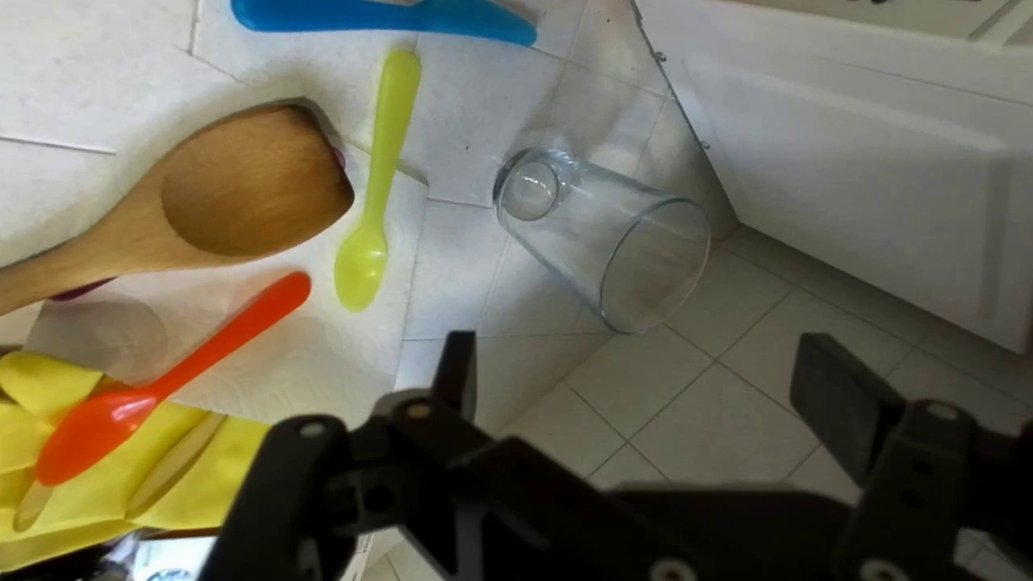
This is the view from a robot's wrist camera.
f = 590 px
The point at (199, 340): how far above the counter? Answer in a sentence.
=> It's 18 mm up.
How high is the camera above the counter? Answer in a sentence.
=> It's 326 mm up.
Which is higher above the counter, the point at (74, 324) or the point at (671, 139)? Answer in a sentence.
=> The point at (74, 324) is higher.
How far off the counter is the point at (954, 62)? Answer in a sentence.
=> It's 212 mm up.
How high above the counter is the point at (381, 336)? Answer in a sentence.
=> It's 16 mm up.
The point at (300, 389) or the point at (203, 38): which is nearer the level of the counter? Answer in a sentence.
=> It's the point at (203, 38).
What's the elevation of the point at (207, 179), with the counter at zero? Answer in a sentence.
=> It's 18 mm up.
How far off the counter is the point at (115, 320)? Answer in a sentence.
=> It's 16 mm up.
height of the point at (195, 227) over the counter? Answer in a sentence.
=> Its height is 28 mm.
